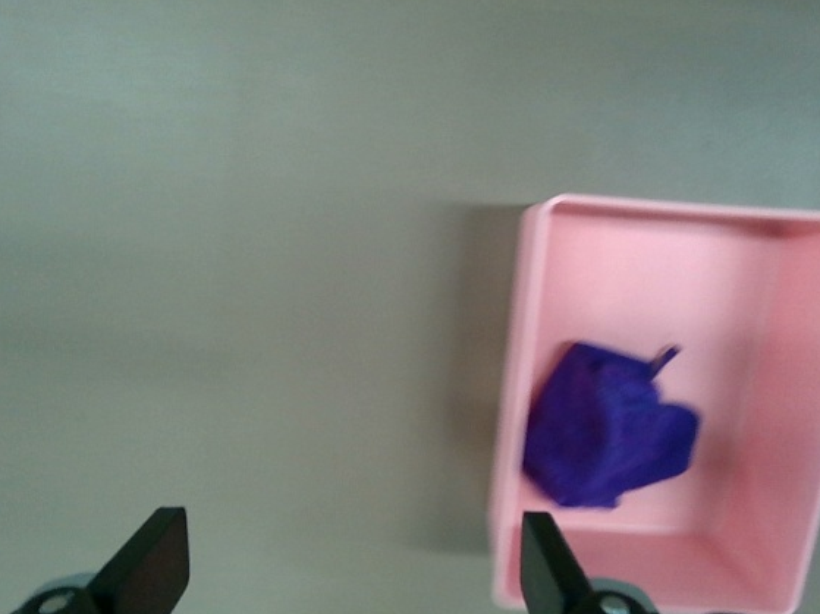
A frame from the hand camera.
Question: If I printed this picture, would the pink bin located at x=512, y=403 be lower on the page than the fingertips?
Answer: No

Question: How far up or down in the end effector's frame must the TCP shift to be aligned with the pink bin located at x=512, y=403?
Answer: 0.043 m down

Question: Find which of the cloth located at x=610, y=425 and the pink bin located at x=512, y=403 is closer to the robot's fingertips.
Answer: The pink bin

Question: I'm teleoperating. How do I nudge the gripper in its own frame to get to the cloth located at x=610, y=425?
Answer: 0.189 m right, 0.064 m down, 0.295 m forward

